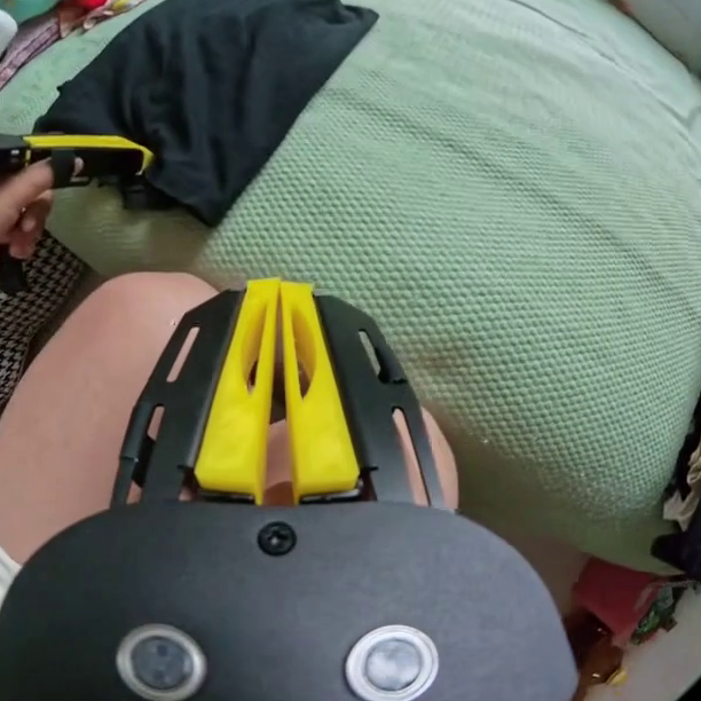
Which of the two, the point at x=259, y=81 or the point at x=63, y=387, is further from the camera? Answer in a sentence. Answer: The point at x=259, y=81 is the more distant one.
From the point at x=259, y=81, how far is the point at x=301, y=220? Tell me briefly. Answer: Best guess: 16.5 cm.
I'd like the distance from the camera to the point at x=480, y=335. Tell me briefly. Answer: Estimated at 24.5 cm.
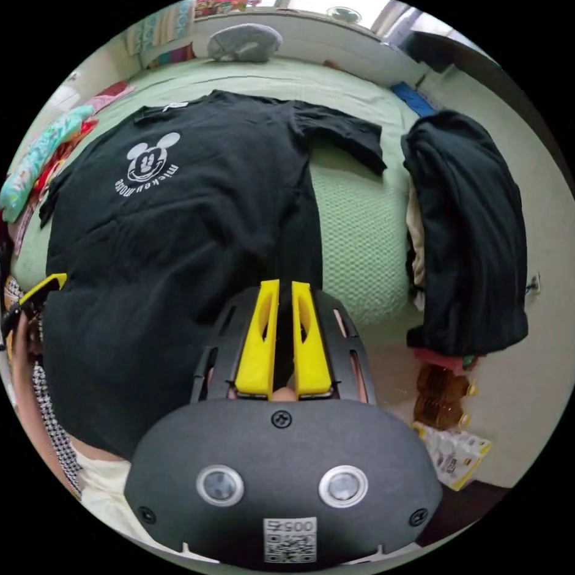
Which of the two, the point at x=399, y=319 or the point at x=398, y=399, is further from the camera? Answer in a sentence. Answer: The point at x=398, y=399 is the more distant one.
From the point at x=282, y=229, how far is the point at x=251, y=182? Tell me briefly. Answer: Best guess: 8.8 cm.
I'd like the distance from the camera to the point at x=169, y=298. Tell me briefly. Answer: Estimated at 16.5 cm.
